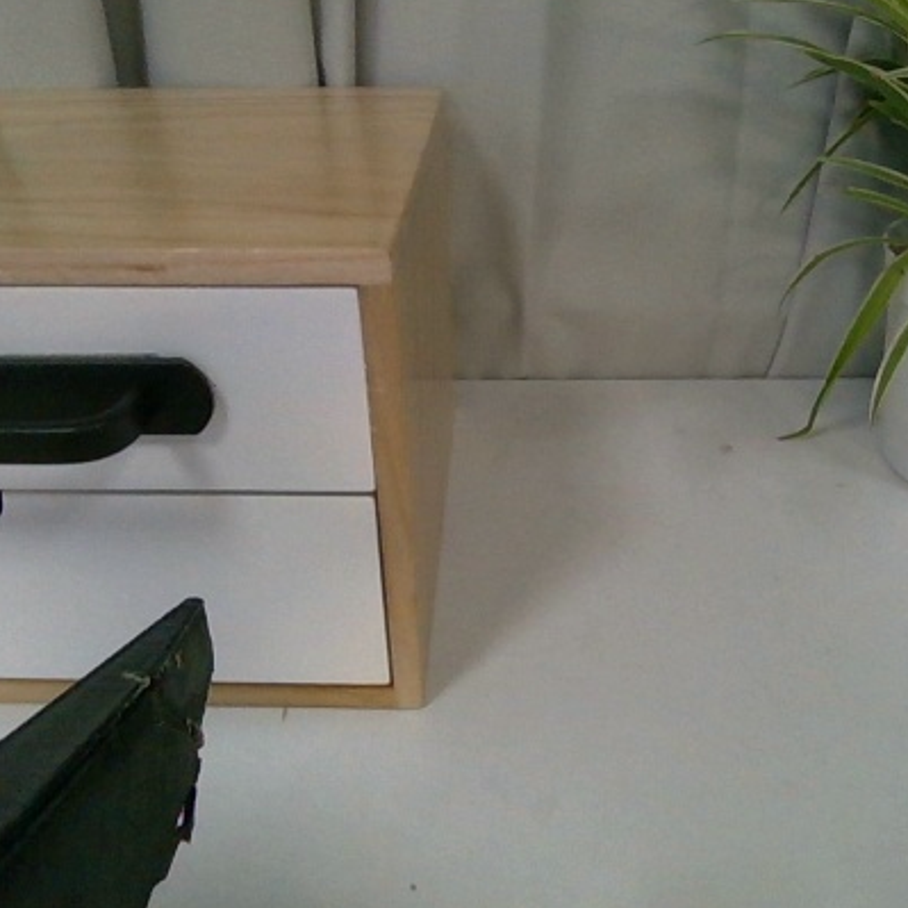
Prompt: Give me the depth of the drawer @ (278,351). Use centimeters.
Response: 29.6 cm

Prompt: Identify whether the drawer @ (278,351) is left or right of the gripper in the image.
Response: Left

